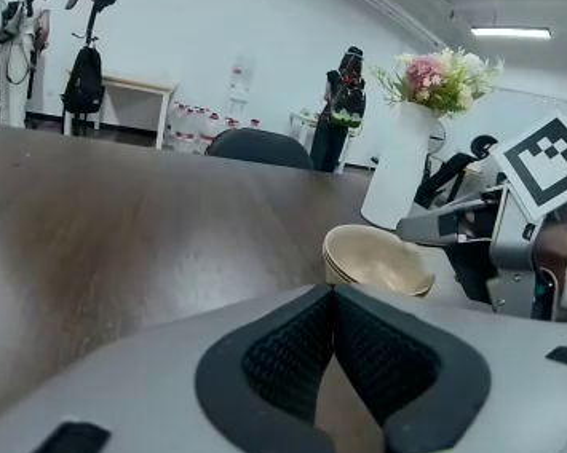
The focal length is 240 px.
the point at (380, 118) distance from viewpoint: 3.60 meters
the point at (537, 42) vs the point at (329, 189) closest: The point at (329, 189)
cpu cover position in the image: No cpu cover visible
